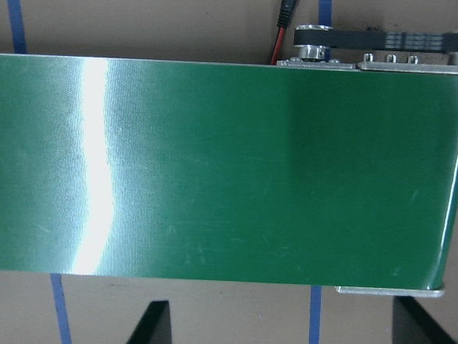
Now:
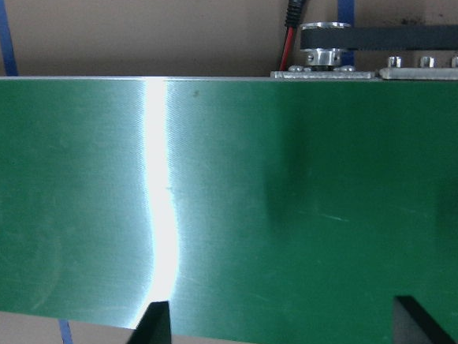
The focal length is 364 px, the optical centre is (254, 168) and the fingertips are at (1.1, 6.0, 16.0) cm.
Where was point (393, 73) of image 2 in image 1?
[369, 66]
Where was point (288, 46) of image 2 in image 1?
[279, 42]
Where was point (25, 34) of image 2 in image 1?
[38, 18]
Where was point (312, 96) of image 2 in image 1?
[310, 81]
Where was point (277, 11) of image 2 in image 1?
[270, 13]
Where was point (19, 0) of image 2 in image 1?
out of view
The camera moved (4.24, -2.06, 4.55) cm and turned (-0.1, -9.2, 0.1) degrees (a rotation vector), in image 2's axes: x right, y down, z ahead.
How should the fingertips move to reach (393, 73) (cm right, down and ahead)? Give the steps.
Same point in image 1: (369, 66)
Lens distortion: small
Without the rotation = (369, 66) rotated by (0.1, 9.2, -0.1) degrees = (437, 58)
Shift in x = 437 - 393 = 44 px
Pixels from centre = 437 - 254 = 183 px
Depth = (focal length × move right - pixels from centre × move ahead) / shift = (364 × 4.24 - 183 × 4.55) / 44 = (1543.36 - 832.65) / 44 = 710.71 / 44 = 16.2 cm
Right of the camera = (x - centre x) × depth / focal length = (393 - 254) × 16.2 / 364 = 6.2 cm
Down from the camera = (y - centre y) × depth / focal length = (73 - 168) × 16.2 / 364 = -4.2 cm
Offset = (right, down, depth) - fingertips = (6.2, -4.2, 16.2) - (1.1, 6.0, 16.0) = (5.1, -10.2, 0.2) cm
Would the fingertips close on that exact spot? no
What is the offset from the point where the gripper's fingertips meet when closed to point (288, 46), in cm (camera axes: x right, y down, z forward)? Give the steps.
Same point in image 1: (279, 42)
Lens distortion: small
Without the rotation = (279, 42) rotated by (0.1, 9.2, -0.1) degrees = (339, 38)
Shift in x = 339 - 288 = 51 px
Pixels from centre = 339 - 254 = 85 px
Depth = (focal length × move right - pixels from centre × move ahead) / shift = (364 × 4.24 - 85 × 4.55) / 51 = (1543.36 - 386.75) / 51 = 1156.61 / 51 = 22.7 cm
Right of the camera = (x - centre x) × depth / focal length = (288 - 254) × 22.7 / 364 = 2.1 cm
Down from the camera = (y - centre y) × depth / focal length = (46 - 168) × 22.7 / 364 = -7.6 cm
Offset = (right, down, depth) - fingertips = (2.1, -7.6, 22.7) - (1.1, 6.0, 16.0) = (1.0, -13.6, 6.7) cm
Would the fingertips close on that exact spot? no
